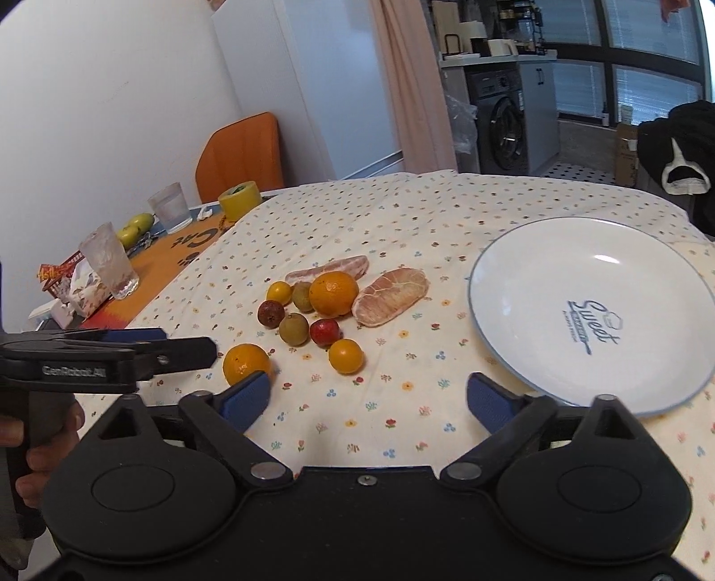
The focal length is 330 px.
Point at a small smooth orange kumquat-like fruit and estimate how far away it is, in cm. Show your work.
Position in the image: (346, 355)
Opposite edges: (333, 343), (359, 369)
Size in pixels = √((359 - 333)² + (369 - 343)²) = 37 px
Physical size ≈ 2.7 cm
Depth = focal length × physical size / size in pixels = 330 × 2.7 / 37 = 24.1 cm
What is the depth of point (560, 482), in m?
0.047
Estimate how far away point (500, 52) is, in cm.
142.5
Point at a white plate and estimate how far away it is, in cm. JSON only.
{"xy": [589, 307], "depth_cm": 22.7}
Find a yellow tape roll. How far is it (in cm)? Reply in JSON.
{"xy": [241, 198], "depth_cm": 57.5}
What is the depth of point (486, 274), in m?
0.248
